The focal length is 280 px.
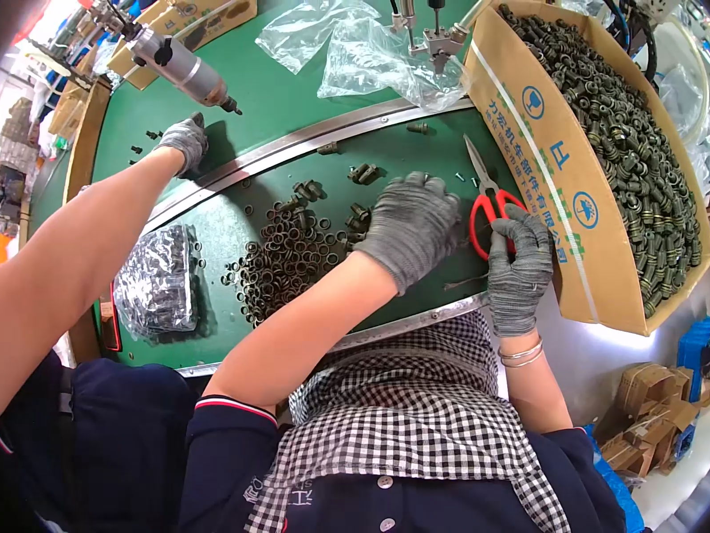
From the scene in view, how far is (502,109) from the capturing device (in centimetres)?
25.0

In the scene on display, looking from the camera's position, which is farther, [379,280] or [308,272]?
[308,272]

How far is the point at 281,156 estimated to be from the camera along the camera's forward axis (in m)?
0.35

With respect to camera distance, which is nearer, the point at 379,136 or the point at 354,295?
the point at 354,295

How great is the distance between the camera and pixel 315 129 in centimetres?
35.0

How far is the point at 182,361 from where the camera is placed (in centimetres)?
37.0

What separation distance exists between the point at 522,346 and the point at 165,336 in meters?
0.52

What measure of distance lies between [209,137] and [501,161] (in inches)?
18.55

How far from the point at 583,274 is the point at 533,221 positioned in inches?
3.23

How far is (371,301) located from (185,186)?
0.37 metres

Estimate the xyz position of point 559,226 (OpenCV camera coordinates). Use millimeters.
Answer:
(221, -42, 234)

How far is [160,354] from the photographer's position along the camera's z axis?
0.38m

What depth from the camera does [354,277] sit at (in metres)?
0.24

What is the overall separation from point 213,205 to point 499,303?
0.41 m

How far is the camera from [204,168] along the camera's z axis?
0.38 meters

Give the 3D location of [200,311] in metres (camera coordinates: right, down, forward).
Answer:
(-0.237, 0.069, 0.367)

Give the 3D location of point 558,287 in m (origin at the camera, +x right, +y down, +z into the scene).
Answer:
(0.254, 0.028, 0.274)

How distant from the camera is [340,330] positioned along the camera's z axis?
254 millimetres

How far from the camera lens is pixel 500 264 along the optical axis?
10.70 inches

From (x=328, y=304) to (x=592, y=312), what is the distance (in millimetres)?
281
